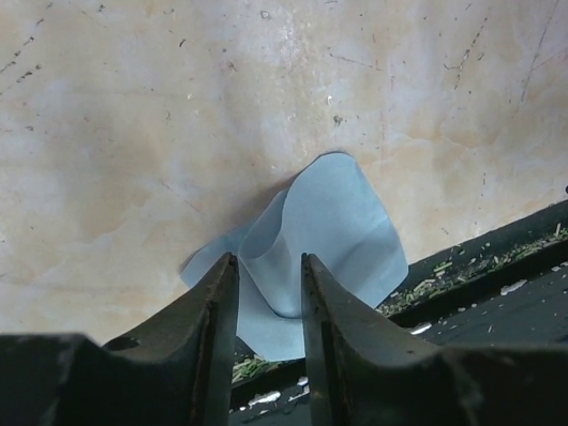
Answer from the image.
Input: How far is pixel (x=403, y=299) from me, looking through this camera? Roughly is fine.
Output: Around 25 cm.
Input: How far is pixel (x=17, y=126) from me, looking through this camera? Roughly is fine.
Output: Around 14 cm.
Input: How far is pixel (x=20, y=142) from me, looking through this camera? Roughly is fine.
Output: Around 14 cm.
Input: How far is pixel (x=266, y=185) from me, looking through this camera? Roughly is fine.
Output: Around 18 cm.
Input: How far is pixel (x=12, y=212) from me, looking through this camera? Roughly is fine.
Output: Around 15 cm.
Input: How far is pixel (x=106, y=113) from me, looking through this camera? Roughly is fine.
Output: Around 15 cm.
